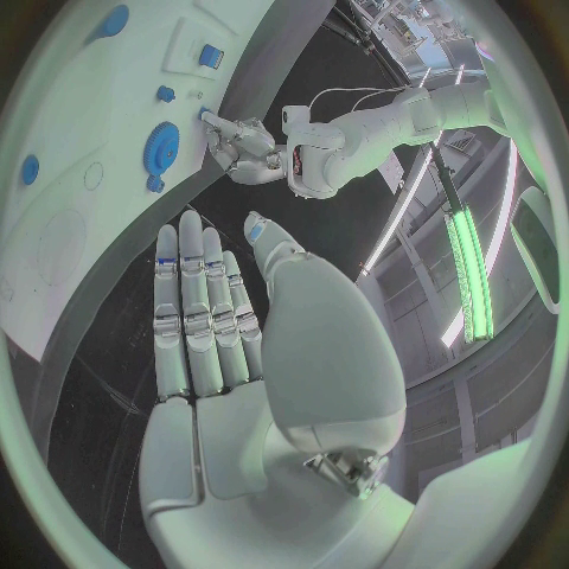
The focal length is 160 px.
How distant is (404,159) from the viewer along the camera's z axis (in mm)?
899

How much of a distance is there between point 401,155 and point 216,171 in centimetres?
135.7

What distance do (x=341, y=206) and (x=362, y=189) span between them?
0.191 metres

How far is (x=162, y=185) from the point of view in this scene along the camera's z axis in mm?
179

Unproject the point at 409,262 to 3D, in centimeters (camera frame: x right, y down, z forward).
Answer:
(230.4, -30.6, 226.4)

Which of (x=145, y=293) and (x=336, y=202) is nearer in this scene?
(x=145, y=293)

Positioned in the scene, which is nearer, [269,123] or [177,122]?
[177,122]

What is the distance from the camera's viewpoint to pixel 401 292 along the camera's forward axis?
7.918 feet

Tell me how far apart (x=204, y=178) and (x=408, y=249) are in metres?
2.991

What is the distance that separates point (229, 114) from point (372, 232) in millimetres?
1130

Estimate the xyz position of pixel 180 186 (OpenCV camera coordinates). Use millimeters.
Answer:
(-205, -163, 273)

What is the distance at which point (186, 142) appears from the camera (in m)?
0.206

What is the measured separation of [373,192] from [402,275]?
2.131 meters

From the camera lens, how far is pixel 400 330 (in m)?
2.393

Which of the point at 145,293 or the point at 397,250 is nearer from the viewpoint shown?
the point at 145,293

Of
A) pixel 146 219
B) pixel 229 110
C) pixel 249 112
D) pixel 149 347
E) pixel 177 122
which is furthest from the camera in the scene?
pixel 149 347

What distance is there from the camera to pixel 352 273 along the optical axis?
1147mm

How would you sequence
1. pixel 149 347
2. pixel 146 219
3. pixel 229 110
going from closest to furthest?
pixel 146 219 → pixel 229 110 → pixel 149 347

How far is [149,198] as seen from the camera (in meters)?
0.189

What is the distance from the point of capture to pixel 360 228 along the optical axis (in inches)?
40.78

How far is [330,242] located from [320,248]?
0.075m

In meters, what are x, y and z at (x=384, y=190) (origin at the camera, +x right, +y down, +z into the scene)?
(0.783, -0.558, 0.958)

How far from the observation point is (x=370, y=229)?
104.7cm
